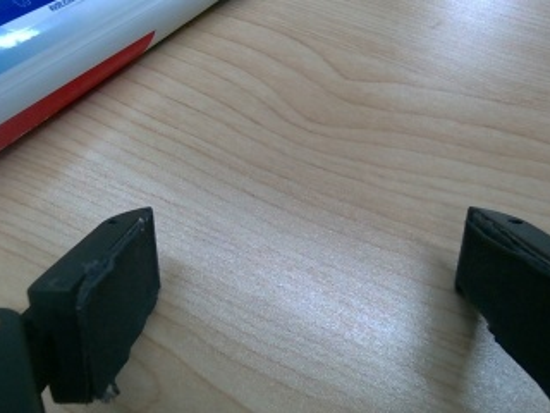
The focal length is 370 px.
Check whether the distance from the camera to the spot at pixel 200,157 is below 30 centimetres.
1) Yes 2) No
1) Yes
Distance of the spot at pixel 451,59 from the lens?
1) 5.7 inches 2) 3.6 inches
1) 5.7 inches
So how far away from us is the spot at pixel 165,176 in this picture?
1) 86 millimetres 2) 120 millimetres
2) 120 millimetres
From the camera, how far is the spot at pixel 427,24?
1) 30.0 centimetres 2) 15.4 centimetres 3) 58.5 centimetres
2) 15.4 centimetres
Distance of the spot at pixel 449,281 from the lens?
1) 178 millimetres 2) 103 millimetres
2) 103 millimetres
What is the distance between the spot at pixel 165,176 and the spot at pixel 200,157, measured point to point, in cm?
1.3 centimetres
